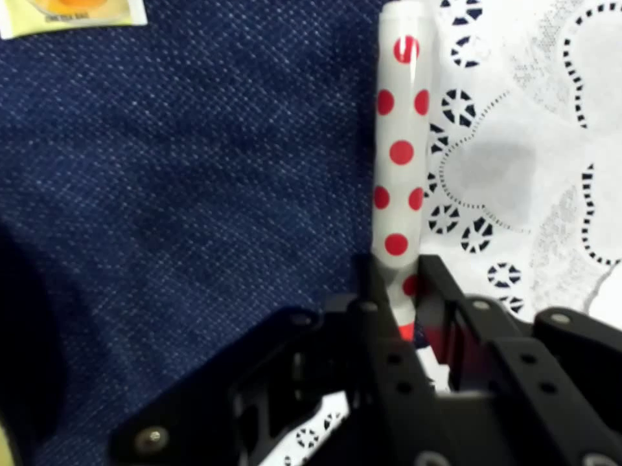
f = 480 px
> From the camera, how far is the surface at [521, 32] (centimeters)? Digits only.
17.1
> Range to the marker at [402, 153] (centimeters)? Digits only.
15.3
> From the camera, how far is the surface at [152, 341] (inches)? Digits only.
8.6
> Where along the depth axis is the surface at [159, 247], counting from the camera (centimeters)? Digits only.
20.4
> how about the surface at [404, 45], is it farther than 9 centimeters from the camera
Yes
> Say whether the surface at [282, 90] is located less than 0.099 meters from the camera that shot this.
No
